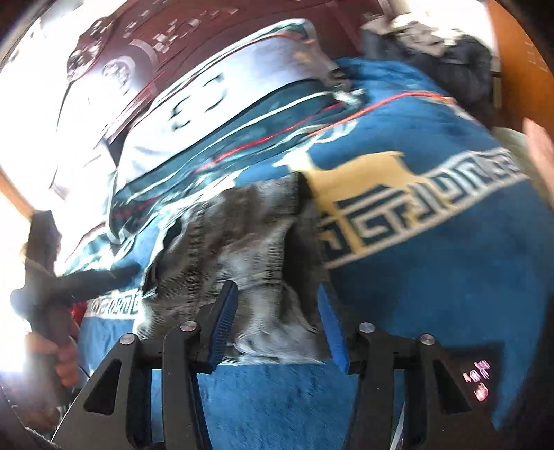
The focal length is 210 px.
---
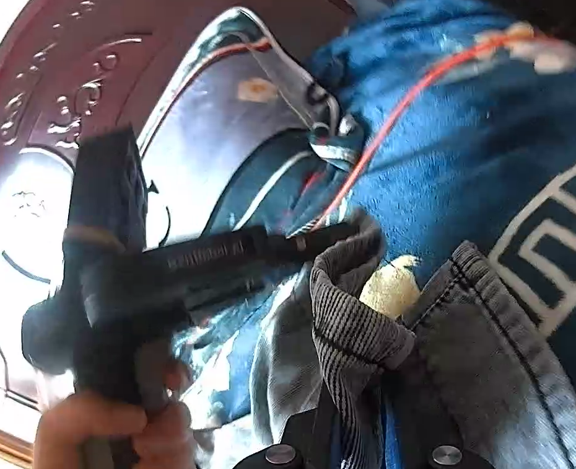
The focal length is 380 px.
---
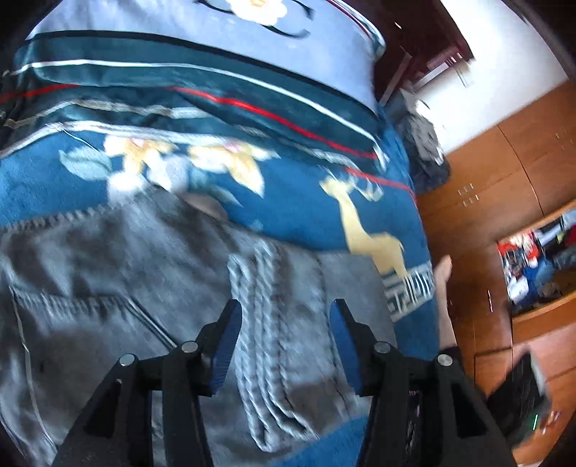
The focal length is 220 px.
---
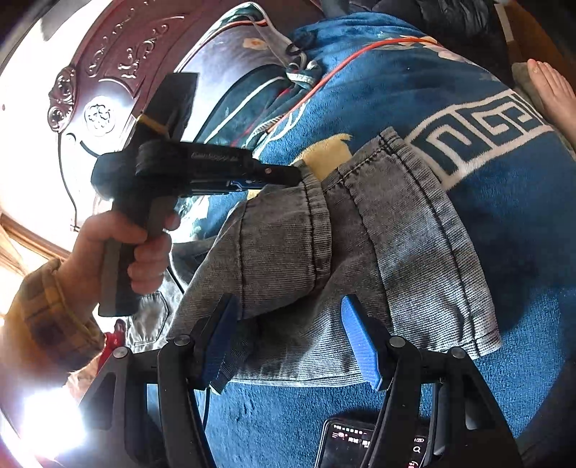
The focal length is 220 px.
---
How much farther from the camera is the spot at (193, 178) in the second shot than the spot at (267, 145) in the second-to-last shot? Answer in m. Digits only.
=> 0.233
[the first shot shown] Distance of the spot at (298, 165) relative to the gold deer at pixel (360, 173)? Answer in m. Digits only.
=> 0.096
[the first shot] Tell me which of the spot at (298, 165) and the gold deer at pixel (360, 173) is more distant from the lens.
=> spot at (298, 165)
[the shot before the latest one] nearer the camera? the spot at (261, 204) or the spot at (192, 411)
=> spot at (192, 411)
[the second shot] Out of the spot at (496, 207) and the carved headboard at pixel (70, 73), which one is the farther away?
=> carved headboard at pixel (70, 73)
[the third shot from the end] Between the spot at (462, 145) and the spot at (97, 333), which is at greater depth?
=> spot at (462, 145)
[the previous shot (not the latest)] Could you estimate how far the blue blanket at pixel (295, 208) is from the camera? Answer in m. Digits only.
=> 0.235
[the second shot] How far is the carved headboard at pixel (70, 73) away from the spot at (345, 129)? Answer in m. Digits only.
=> 0.683
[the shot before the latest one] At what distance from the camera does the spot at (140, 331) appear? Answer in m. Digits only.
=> 0.114
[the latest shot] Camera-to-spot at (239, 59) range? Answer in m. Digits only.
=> 0.297
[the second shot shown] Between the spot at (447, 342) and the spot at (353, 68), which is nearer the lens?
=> spot at (447, 342)
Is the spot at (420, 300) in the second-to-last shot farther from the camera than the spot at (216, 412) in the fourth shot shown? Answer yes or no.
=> yes
